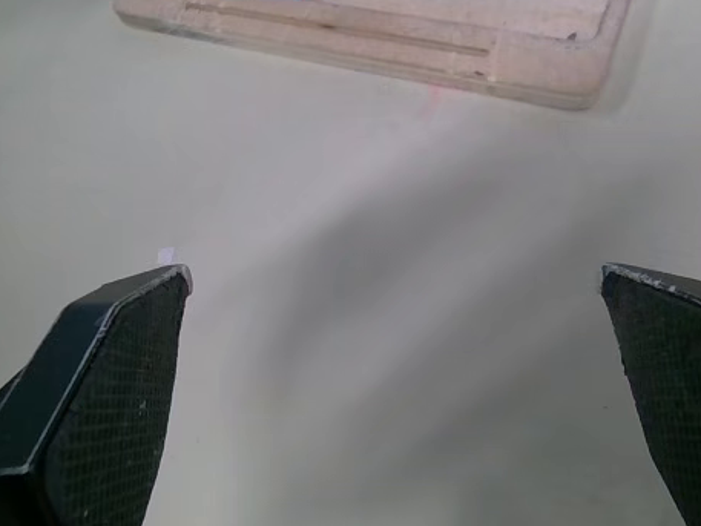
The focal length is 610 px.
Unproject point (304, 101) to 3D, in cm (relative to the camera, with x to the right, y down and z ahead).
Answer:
(-1.4, -4.8, 18.0)

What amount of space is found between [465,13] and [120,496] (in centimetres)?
16.4

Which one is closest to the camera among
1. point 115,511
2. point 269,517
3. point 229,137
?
point 115,511

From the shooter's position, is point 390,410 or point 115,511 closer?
point 115,511

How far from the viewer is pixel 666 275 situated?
0.302 feet

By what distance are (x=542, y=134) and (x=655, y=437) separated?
9.2 cm

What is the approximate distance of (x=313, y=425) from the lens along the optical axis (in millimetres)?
139

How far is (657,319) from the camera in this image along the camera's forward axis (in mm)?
86

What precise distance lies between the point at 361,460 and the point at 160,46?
0.517 ft

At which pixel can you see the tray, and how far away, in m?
(477, 9), 0.181 m

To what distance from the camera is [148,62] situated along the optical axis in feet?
0.682

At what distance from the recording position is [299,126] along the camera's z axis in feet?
0.579

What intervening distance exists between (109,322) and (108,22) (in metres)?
0.193

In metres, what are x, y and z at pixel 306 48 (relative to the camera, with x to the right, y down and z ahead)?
(-0.014, -0.066, 0.185)

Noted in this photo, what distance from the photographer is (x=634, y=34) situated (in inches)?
6.44

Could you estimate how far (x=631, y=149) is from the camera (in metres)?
0.150

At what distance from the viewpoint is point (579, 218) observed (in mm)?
144

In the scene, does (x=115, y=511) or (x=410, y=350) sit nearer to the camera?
(x=115, y=511)
